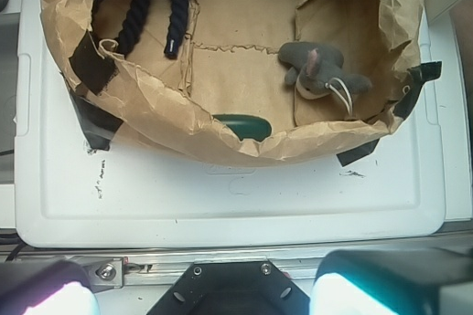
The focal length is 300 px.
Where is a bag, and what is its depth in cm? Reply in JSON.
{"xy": [257, 0], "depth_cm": 28.9}
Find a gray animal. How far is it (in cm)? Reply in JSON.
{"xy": [316, 63], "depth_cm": 22.3}
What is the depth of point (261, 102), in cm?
28.5
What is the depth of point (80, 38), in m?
0.167
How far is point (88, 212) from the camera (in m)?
0.278
